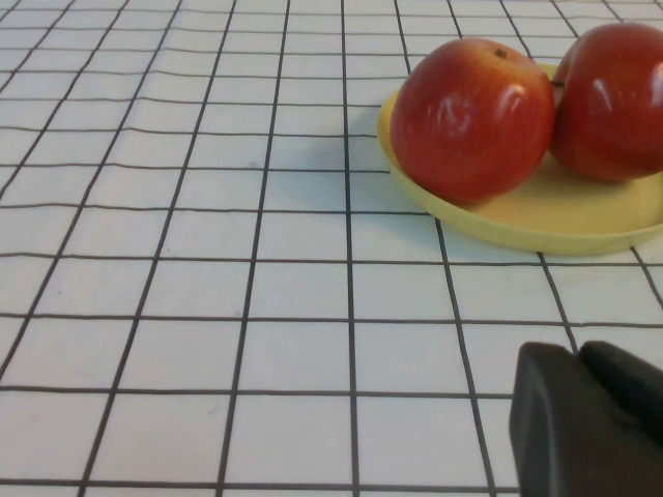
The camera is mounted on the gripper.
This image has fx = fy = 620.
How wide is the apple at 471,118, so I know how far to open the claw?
Looks like 7.8 cm.
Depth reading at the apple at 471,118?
About 29.4 cm from the camera.
